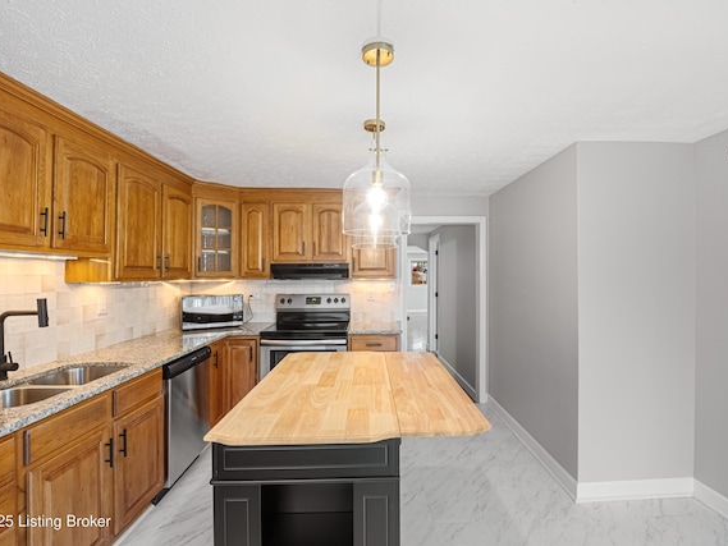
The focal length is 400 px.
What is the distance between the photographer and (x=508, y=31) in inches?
56.5

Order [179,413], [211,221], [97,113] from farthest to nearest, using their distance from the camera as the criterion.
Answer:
[211,221]
[179,413]
[97,113]

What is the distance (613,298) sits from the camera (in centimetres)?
256

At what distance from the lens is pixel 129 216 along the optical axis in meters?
2.79

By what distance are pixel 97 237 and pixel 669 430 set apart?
12.4 feet

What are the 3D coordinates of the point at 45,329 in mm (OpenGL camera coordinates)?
(-1802, -319, -2350)

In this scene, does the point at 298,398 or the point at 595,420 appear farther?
the point at 595,420

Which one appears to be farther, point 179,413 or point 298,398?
point 179,413

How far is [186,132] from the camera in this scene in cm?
249

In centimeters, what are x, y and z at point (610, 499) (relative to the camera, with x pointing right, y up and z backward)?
(159, -146, -256)

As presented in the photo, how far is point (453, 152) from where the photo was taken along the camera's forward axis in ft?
9.32

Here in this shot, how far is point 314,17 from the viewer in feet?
4.52

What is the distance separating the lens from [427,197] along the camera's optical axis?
14.3 ft

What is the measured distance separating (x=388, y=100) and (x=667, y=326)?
227 cm

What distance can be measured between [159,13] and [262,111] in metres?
0.83

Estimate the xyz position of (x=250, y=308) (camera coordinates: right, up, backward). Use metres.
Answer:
(-1.20, -0.38, -4.34)

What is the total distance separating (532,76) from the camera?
1745mm

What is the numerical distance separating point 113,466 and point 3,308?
968 mm

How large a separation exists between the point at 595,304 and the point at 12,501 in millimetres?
3030

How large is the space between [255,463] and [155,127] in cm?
199

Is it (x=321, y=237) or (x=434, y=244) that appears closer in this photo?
(x=321, y=237)

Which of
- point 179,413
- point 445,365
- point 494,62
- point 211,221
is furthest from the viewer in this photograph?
point 445,365

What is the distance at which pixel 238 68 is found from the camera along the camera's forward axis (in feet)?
5.66
